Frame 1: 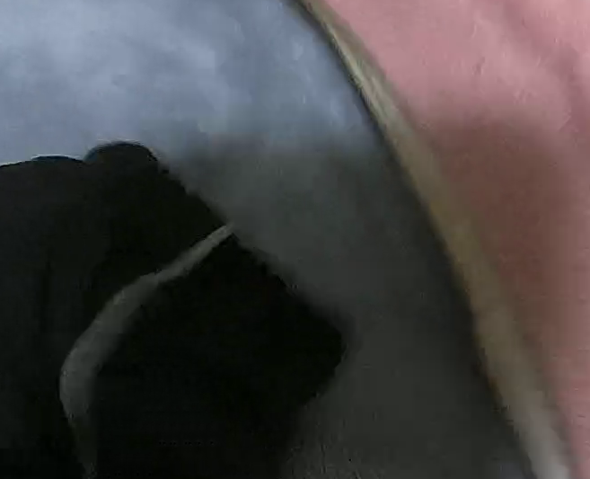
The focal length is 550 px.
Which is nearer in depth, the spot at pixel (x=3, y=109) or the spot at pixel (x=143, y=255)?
the spot at pixel (x=143, y=255)
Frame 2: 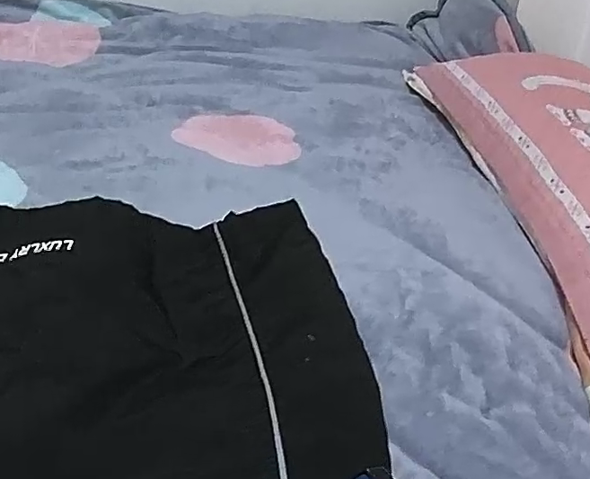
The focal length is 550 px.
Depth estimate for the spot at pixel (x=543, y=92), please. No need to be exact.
approx. 74 cm
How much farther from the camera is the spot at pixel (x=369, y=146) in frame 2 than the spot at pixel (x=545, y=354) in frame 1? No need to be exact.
63 cm
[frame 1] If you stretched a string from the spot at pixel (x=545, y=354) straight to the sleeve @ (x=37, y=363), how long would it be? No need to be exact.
approx. 11 cm
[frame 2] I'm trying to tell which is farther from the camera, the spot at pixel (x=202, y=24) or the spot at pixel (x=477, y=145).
the spot at pixel (x=202, y=24)
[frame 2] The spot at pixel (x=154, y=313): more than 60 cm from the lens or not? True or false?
false
